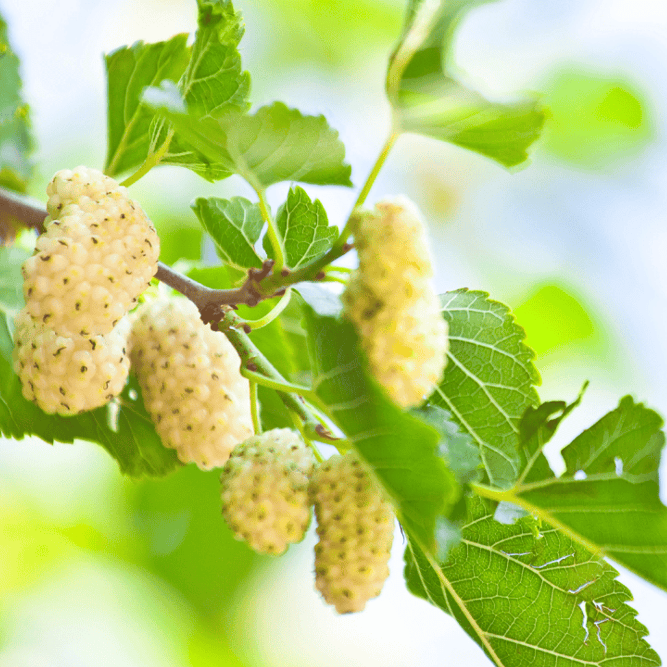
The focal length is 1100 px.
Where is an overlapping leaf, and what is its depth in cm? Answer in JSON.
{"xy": [381, 427], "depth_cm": 13.5}
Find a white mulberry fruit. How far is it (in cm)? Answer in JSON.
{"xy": [398, 302], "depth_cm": 13.2}
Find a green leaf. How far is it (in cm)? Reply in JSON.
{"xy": [529, 596], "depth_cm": 16.8}
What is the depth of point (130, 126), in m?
0.191
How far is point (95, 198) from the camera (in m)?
0.155
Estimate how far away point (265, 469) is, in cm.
15.5
